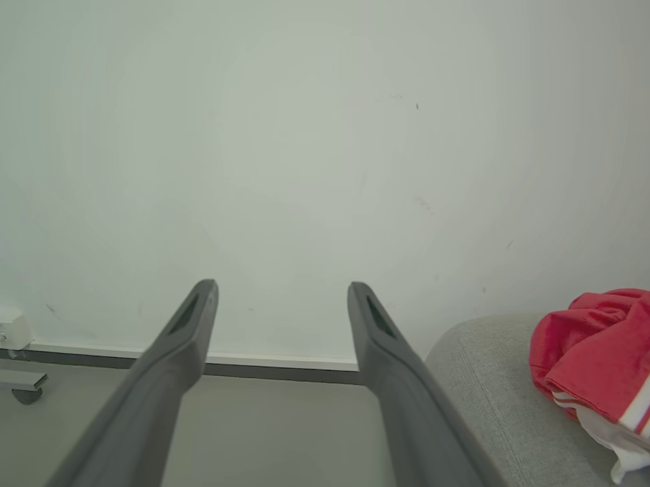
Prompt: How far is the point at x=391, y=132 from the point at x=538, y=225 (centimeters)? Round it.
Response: A straight line from the point at x=391, y=132 to the point at x=538, y=225 would be 31 centimeters long.

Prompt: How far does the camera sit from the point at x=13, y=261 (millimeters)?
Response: Along the camera's viewing axis, the point at x=13, y=261 is 720 millimeters out.

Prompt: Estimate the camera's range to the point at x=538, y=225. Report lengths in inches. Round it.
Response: The point at x=538, y=225 has a depth from the camera of 25 inches.

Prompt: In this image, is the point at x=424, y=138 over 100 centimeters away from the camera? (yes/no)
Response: No

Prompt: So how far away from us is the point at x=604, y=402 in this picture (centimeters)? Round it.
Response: The distance from the camera to the point at x=604, y=402 is 23 centimeters.

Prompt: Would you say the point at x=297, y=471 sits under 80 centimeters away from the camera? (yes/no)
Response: Yes

